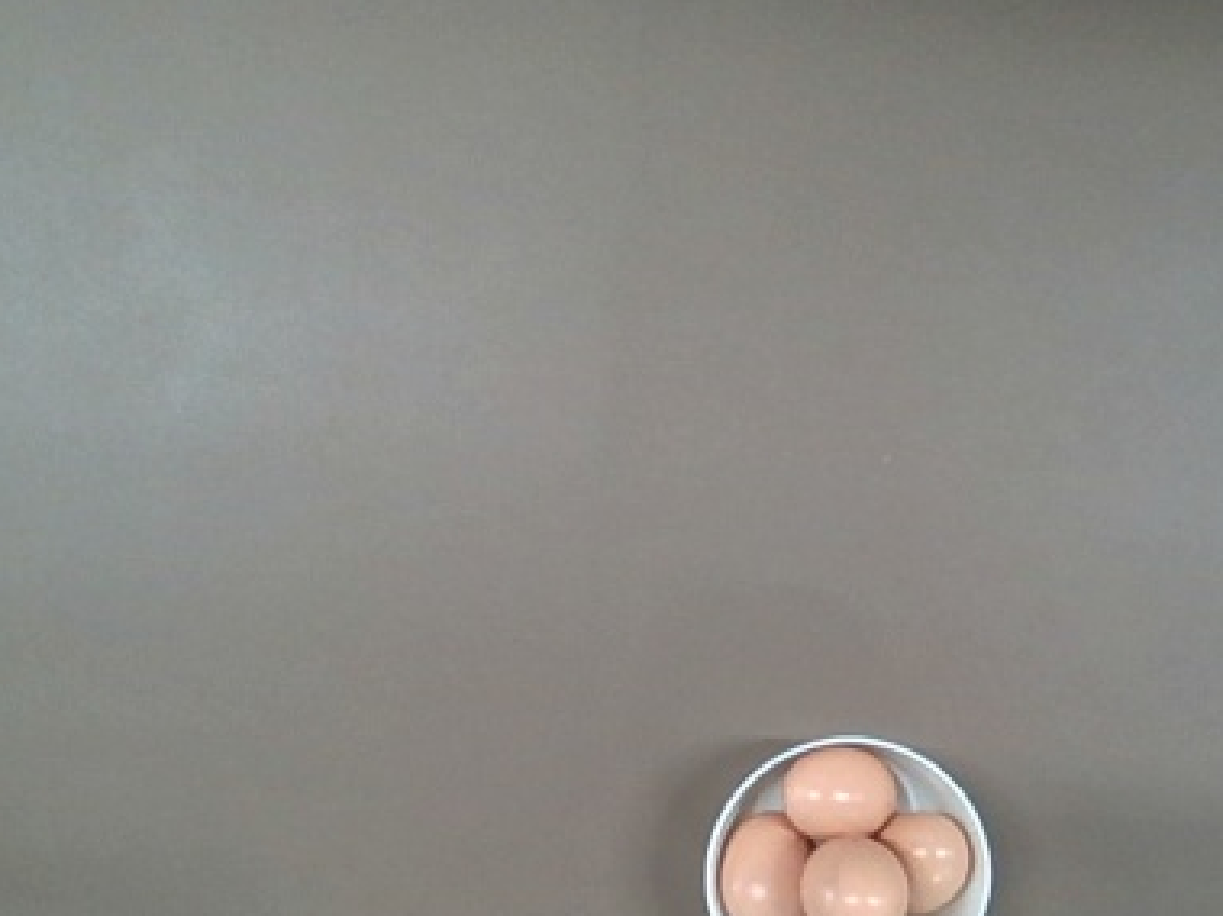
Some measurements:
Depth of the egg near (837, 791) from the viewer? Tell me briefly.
About 51.2 centimetres from the camera.

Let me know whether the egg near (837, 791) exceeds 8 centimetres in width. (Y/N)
N

